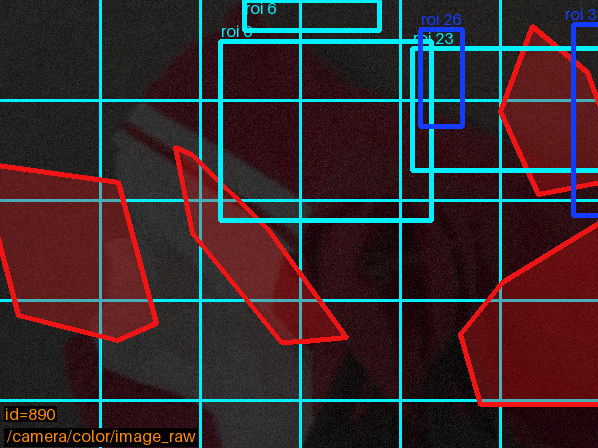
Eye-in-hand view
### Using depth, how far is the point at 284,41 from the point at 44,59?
about 15.7 centimeters

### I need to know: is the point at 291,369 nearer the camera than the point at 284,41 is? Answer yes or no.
yes

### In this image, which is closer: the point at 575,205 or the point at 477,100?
the point at 575,205

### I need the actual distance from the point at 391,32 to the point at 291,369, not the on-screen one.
about 11.9 centimeters

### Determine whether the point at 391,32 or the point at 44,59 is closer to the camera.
the point at 391,32

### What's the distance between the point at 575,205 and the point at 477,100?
about 5.4 centimeters

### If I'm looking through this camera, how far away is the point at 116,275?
about 20.7 centimeters

